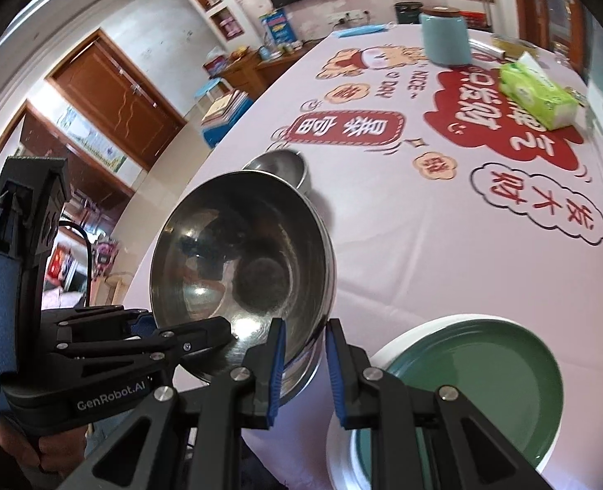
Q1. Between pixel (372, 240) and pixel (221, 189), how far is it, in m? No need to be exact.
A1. 0.17 metres

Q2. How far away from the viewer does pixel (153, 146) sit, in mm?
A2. 2783 millimetres

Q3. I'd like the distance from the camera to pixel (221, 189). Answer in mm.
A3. 155 millimetres

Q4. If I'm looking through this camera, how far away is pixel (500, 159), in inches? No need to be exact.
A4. 10 inches

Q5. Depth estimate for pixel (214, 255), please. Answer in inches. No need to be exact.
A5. 7 inches

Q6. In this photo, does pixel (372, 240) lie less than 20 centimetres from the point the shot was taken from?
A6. nope

